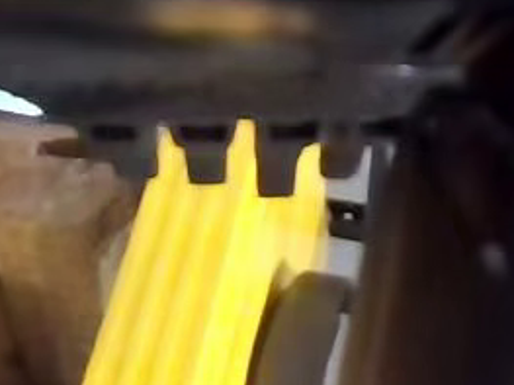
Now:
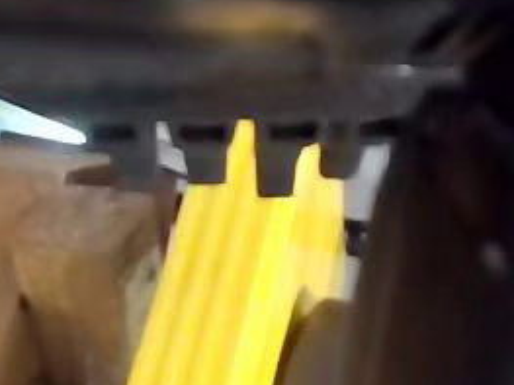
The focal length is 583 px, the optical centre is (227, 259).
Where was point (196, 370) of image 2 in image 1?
[166, 339]
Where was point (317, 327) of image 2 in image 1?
[297, 300]
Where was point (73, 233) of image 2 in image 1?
[44, 204]
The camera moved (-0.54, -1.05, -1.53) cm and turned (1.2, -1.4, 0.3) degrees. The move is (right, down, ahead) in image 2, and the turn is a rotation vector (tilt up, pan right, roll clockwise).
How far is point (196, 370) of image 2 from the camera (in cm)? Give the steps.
Same point in image 1: (166, 339)
Lens distortion: small
With the camera's turn undone = (166, 339) rotated by (-1.2, 1.4, -0.3) degrees = (181, 352)
Parallax in y = 352 - 370 = -18 px
Pixels from centre = 352 - 259 = 93 px
Depth = (focal length * move down - pixels from centre * move ahead) / parallax = (583 * (-1.05) - 93 * (-1.53)) / (-18) = (-612.15 - (-142.29)) / (-18) = -469.86 / (-18) = 26.1 cm
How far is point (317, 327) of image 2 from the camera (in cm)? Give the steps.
Same point in image 1: (297, 300)
Lens distortion: small
With the camera's turn undone = (297, 300) rotated by (-1.2, 1.4, -0.3) degrees = (312, 312)
Parallax in y = 312 - 327 = -15 px
Pixels from centre = 312 - 259 = 53 px
Depth = (focal length * move down - pixels from centre * move ahead) / parallax = (583 * (-1.05) - 53 * (-1.53)) / (-15) = (-612.15 - (-81.09)) / (-15) = -531.06 / (-15) = 35.4 cm
